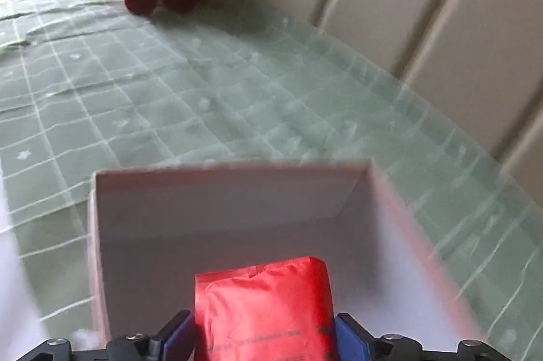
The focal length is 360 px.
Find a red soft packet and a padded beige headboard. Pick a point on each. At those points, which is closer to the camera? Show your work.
Red soft packet: at (270, 339), depth ≈ 13.0 cm
Padded beige headboard: at (479, 35), depth ≈ 36.0 cm
Compare the depths: 13.0 < 36.0
Answer: red soft packet
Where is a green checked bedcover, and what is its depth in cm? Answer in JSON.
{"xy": [176, 98], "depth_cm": 37.3}
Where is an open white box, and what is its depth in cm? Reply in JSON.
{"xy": [233, 199], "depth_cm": 23.7}
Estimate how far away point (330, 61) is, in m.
0.54
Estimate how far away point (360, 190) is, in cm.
27.2
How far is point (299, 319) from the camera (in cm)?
13.4
